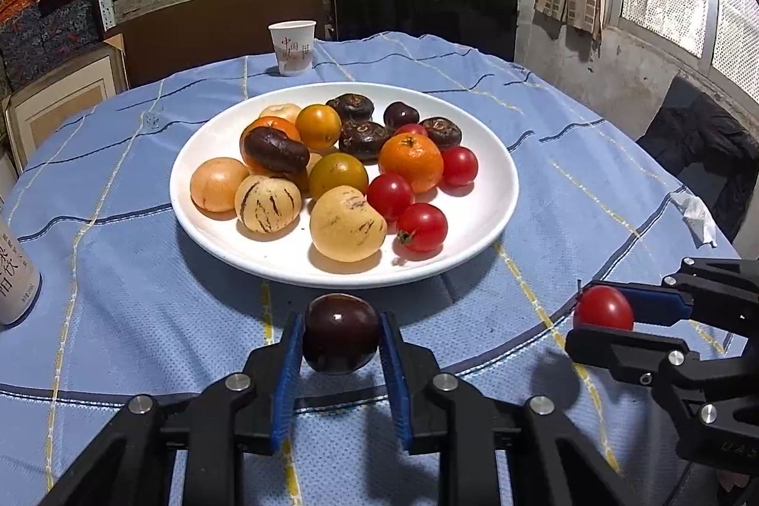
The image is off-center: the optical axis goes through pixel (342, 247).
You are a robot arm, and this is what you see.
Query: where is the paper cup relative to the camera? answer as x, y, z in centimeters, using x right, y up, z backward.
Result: (-7.0, 28.8, -41.3)
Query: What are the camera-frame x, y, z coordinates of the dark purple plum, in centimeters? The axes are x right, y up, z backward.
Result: (0.1, -3.2, -10.4)
